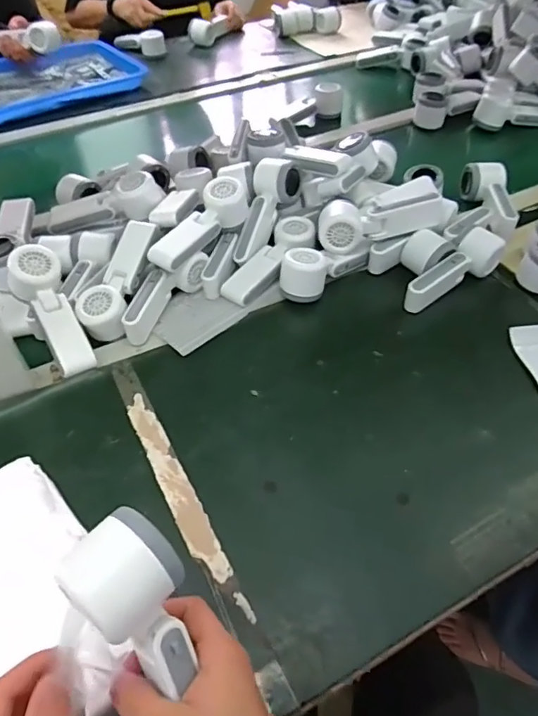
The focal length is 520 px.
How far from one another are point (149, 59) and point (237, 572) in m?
1.30

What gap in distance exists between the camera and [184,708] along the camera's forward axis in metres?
0.30

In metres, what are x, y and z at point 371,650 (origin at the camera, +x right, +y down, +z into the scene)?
(0.083, 0.237, 0.419)

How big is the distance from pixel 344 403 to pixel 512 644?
2.557 feet

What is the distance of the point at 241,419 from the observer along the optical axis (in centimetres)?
57.3

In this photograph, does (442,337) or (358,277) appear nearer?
(442,337)

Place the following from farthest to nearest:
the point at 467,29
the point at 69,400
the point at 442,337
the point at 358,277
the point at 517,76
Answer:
1. the point at 467,29
2. the point at 517,76
3. the point at 358,277
4. the point at 442,337
5. the point at 69,400

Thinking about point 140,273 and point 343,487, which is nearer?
point 343,487

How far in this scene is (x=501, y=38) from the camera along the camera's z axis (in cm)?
109.1

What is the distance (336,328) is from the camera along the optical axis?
26.44 inches

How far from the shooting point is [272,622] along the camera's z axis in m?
0.44

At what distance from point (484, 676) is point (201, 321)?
0.97m

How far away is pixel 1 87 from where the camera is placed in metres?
1.20

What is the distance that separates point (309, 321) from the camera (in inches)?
26.82

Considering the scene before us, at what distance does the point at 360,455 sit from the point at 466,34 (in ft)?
3.60

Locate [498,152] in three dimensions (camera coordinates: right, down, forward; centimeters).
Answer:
(44.6, -40.1, 100.6)

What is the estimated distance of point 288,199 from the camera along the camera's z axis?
2.447ft

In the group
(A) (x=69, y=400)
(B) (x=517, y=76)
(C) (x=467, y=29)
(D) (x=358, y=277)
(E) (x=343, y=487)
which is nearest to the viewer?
(E) (x=343, y=487)

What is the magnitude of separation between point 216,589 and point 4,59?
4.425ft

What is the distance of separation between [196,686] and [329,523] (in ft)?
0.70

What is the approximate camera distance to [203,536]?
48.1 centimetres

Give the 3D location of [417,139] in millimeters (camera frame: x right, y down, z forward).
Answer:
(299, -441, 1043)

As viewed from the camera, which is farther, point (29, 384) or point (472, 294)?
point (472, 294)
